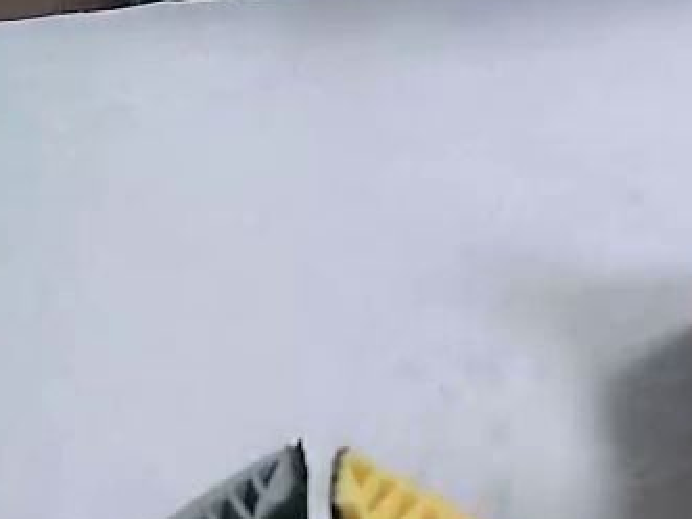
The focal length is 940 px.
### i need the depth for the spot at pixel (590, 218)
Maybe 31.7 cm.

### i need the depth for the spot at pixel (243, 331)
Maybe 30.0 cm.

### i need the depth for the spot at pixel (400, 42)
Maybe 41.5 cm.

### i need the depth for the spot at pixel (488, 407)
Maybe 26.6 cm.

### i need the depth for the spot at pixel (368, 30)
Maybe 42.7 cm.

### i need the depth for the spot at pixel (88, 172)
Maybe 37.6 cm.

